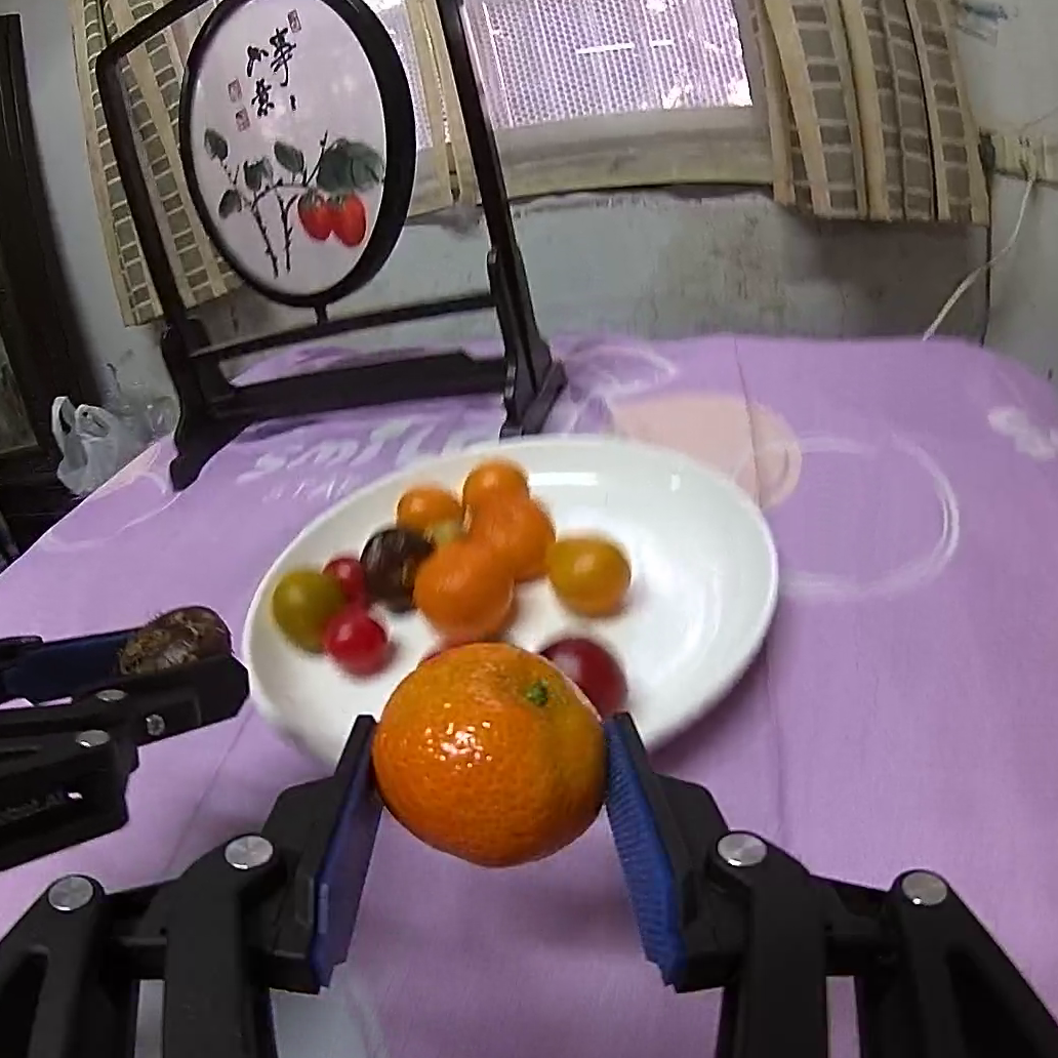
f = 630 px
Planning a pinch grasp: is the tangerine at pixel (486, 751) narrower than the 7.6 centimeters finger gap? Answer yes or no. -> Yes
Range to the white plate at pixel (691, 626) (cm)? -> 27.4
